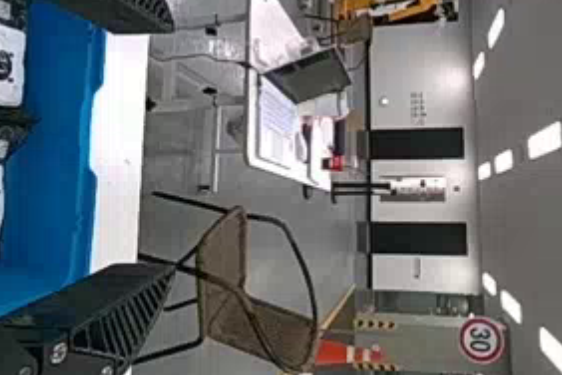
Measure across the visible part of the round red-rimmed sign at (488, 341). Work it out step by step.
Real size ~ 42.7 cm
Edge pixels: (461, 341), (503, 341)
Apparent size = 503 - 461 = 42 px
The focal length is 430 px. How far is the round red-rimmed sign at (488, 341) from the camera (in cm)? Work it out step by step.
Distance from the camera = focal length * real size / apparent size = 430 * 42.7 / 42 = 437.2 cm
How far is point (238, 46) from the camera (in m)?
2.994
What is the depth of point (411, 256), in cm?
966.8
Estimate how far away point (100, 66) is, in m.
0.424
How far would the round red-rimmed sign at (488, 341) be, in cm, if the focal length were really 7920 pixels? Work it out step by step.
Distance from the camera = focal length * real size / apparent size = 7920 * 42.7 / 42 = 8052.0 cm
